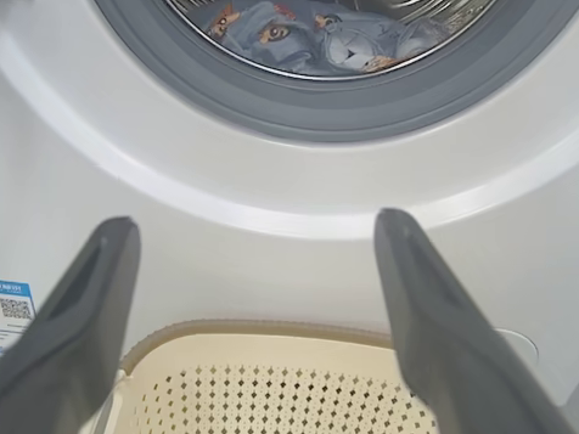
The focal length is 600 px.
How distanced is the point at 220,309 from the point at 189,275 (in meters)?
0.046

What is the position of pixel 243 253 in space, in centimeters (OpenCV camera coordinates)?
(-3.5, 2.8, 47.0)

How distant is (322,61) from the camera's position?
1.535 feet

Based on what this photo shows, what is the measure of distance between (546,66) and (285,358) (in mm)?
303

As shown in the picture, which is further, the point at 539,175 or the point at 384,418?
the point at 384,418

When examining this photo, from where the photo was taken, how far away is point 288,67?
0.454 metres

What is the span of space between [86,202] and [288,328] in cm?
18.8

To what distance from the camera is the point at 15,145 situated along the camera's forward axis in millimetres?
402

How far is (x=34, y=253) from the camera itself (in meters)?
0.472

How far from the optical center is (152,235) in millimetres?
457

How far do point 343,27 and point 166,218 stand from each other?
230 mm

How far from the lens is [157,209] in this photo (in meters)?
0.440

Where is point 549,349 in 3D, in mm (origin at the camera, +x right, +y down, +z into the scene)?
(226, 114, 541)

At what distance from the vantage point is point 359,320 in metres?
0.519

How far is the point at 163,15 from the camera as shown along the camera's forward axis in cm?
38.3

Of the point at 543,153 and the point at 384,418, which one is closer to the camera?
the point at 543,153

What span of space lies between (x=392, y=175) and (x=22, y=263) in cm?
30.1

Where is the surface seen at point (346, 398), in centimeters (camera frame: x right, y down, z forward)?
(4.8, 15.2, 53.0)

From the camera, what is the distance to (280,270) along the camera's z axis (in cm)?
48.2

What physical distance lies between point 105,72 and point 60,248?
157 mm
